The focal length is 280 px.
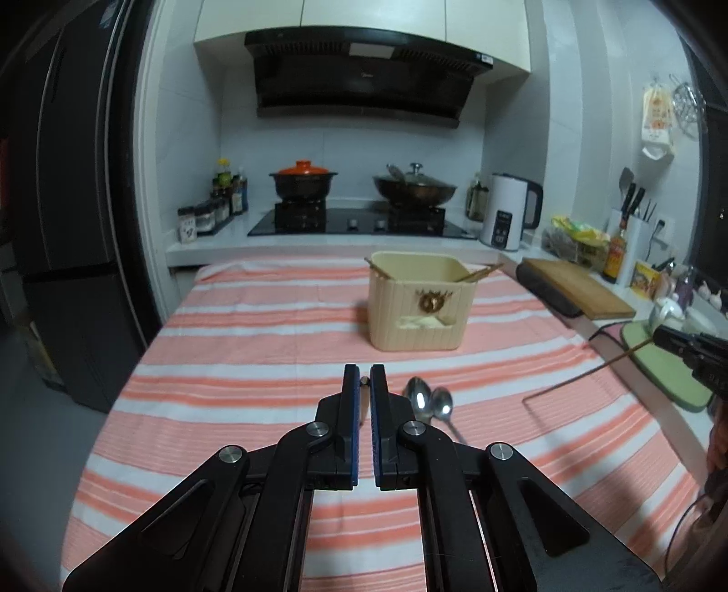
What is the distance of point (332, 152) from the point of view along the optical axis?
1143 mm

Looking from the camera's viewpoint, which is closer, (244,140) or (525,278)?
(525,278)

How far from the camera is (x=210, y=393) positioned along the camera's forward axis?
33.8 cm

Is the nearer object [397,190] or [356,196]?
[397,190]

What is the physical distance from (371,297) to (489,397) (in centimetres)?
25.2

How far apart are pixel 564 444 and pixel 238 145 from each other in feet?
4.81

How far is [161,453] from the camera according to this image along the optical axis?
0.777ft

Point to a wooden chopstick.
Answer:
[364, 380]

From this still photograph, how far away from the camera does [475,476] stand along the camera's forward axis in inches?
2.50

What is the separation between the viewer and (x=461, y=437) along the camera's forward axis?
303 millimetres

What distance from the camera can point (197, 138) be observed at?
78.9cm

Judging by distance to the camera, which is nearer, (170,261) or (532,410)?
(532,410)

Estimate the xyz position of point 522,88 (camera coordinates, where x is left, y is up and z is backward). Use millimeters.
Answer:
(-669, 881, -767)

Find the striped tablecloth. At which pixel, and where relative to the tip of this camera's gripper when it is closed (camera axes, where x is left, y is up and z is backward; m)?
(237, 364), offset (0.189, -0.062, -0.260)

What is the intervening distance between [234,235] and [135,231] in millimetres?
323

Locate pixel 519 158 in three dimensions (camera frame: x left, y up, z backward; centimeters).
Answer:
(-65.4, 59.1, -92.0)

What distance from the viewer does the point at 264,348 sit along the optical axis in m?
0.43

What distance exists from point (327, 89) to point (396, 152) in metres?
0.44

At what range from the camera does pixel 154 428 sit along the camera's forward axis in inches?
10.37
